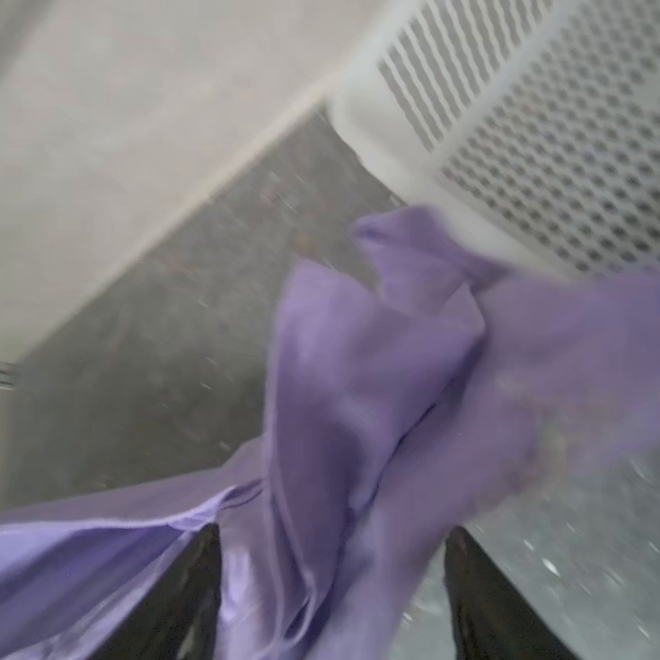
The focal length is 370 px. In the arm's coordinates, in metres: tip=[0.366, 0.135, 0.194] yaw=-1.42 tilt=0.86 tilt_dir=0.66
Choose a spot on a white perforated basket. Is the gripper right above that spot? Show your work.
White perforated basket: pixel (611, 136)
Where the gripper would land: (468, 474)
Error right in the picture ≈ 0.116 m
Error up in the picture ≈ 0.214 m
Picture right, in the arm's axes = (cos(yaw), sin(yaw)) = (cos(-1.42), sin(-1.42)) = (0.150, -0.989)
Picture up, in the arm's axes = (-sin(yaw), cos(yaw)) = (0.989, 0.150)
Move = error right × picture right + error up × picture up = 0.116 × (0.150, -0.989) + 0.214 × (0.989, 0.150) = (0.229, -0.083) m
New position = tip + move = (0.366, 0.135) + (0.229, -0.083) = (0.595, 0.052) m
Distance to move = √(0.229² + (-0.083)²) = 0.244 m
Lined up (within 0.02 m)? 0.244 ≥ 0.02, so no
